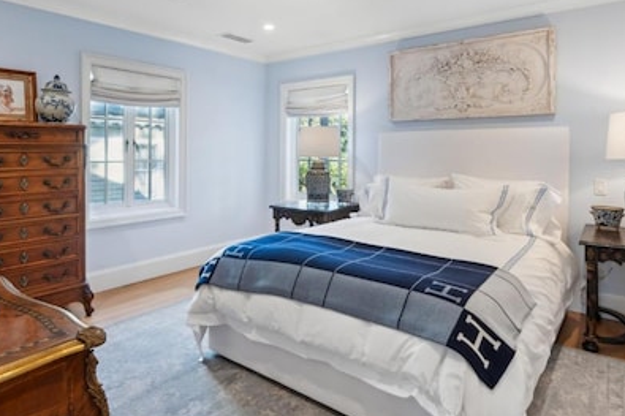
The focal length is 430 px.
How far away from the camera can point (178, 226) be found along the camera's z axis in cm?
442

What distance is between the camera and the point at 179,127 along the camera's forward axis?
14.1 feet

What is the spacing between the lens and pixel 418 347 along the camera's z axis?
1727 millimetres

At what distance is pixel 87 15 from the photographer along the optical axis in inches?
135

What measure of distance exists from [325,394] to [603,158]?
2.60 metres

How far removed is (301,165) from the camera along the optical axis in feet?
16.7

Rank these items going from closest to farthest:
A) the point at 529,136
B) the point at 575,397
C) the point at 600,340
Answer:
1. the point at 575,397
2. the point at 600,340
3. the point at 529,136

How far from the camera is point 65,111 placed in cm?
305

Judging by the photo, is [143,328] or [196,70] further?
[196,70]

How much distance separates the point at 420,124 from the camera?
12.9 ft

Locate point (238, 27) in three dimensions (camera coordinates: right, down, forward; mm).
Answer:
(-707, -1724, 3875)

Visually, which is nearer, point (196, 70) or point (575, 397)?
point (575, 397)

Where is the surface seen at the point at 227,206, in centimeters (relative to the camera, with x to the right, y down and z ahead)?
(-98, -4, 491)

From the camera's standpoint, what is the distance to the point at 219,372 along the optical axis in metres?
2.49

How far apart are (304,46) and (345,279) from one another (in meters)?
3.33

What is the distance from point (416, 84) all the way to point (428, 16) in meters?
0.60

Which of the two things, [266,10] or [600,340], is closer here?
[600,340]

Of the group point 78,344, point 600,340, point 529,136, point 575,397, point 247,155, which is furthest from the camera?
point 247,155

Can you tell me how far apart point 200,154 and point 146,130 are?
60 cm

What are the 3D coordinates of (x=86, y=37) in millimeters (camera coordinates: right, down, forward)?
(-1930, -1467, 3470)

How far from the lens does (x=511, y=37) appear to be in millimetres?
3328

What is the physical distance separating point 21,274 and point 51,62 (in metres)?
1.66

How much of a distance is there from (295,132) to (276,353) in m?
3.22
